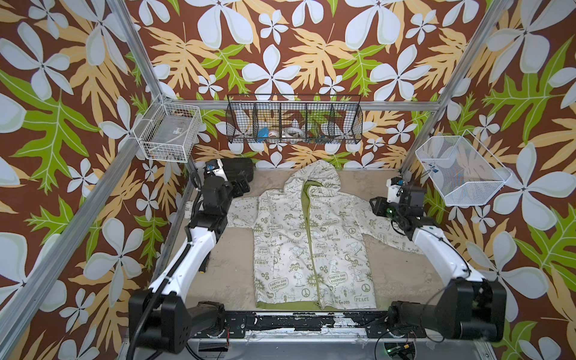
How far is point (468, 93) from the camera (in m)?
0.824
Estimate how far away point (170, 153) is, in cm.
80.1
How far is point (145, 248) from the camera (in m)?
0.854
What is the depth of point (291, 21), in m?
0.733
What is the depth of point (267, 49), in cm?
79.7
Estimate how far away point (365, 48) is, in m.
0.796
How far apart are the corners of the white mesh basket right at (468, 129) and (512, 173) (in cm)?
23.6
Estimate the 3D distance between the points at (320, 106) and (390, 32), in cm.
33.8
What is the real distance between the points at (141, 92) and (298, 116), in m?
0.621
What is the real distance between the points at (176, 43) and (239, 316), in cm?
99.4
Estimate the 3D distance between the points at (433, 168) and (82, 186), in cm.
118.1
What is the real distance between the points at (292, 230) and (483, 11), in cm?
102.1
